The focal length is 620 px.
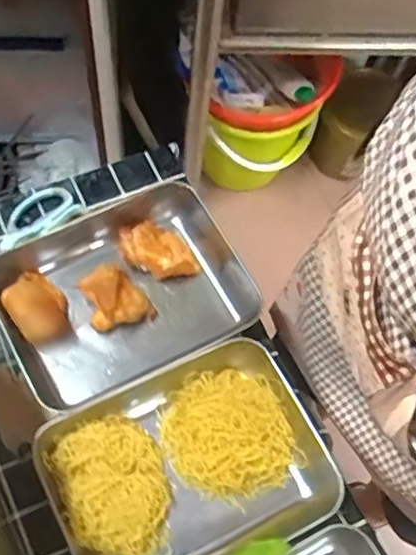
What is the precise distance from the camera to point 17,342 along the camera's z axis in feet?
2.094

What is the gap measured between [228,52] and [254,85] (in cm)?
29.9

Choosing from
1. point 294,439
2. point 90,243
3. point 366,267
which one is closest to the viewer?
point 366,267

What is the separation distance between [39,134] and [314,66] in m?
0.631

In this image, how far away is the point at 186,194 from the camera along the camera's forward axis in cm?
73.4

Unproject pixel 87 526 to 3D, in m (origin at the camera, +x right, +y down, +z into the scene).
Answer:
(-0.112, 0.231, 0.545)

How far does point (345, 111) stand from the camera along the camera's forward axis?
5.540ft

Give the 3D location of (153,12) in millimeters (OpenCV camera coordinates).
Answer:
(-119, -552, 1399)

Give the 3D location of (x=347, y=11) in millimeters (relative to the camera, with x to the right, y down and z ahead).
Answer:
(220, -418, 1075)

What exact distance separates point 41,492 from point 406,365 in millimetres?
367

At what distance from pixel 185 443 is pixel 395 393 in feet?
0.726

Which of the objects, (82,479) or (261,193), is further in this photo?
(261,193)

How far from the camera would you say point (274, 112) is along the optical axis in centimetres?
136.5

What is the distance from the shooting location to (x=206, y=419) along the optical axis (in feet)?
1.955

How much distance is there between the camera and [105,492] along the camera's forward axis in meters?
0.559

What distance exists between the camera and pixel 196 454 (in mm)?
593

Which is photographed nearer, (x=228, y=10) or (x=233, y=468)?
(x=233, y=468)

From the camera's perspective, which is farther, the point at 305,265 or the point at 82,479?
the point at 305,265

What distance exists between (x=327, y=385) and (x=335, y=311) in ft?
0.440

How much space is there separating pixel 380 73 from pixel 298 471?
1.305m

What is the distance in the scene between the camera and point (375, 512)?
1.069 m

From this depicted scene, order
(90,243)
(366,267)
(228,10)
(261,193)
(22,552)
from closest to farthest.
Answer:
(366,267), (22,552), (90,243), (228,10), (261,193)

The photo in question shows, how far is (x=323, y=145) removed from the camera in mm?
1717
